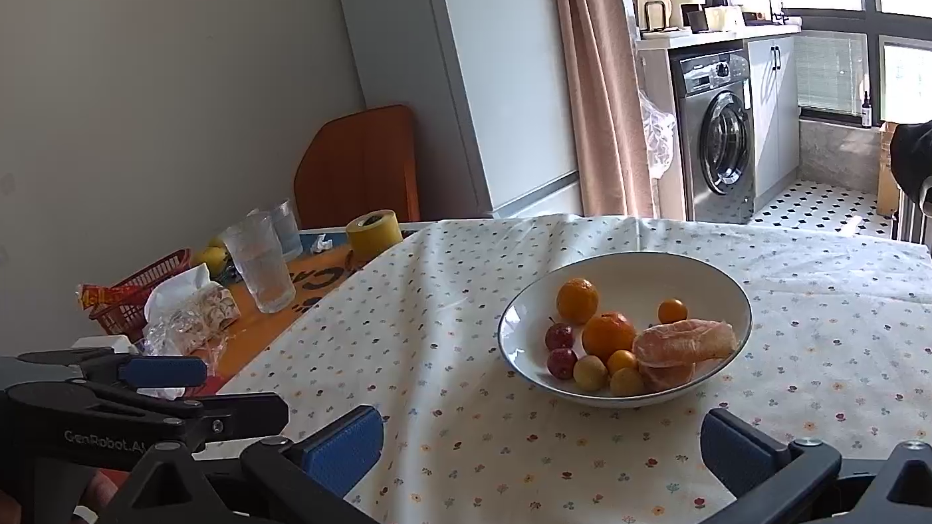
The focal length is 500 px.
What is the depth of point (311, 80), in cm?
129.8
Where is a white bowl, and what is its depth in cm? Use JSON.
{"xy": [633, 282], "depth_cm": 47.1}
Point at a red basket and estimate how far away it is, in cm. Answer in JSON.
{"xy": [120, 318], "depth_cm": 59.0}
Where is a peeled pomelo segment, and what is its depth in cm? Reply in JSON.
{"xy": [685, 343], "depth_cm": 33.7}
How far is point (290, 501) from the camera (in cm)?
6.6
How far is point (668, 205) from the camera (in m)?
1.744
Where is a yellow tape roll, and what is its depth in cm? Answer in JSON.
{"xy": [375, 232], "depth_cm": 69.2}
